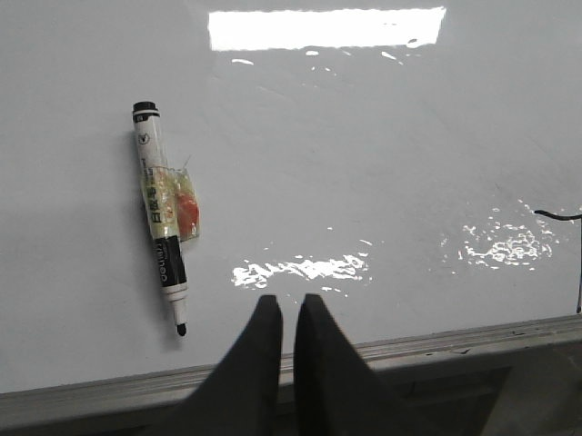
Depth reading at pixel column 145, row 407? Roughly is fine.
26 centimetres

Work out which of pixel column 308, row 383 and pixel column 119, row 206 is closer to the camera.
Pixel column 308, row 383

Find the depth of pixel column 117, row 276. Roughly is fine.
27 centimetres

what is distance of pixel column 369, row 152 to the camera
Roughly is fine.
31 centimetres

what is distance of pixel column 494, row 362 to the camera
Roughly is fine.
32 centimetres

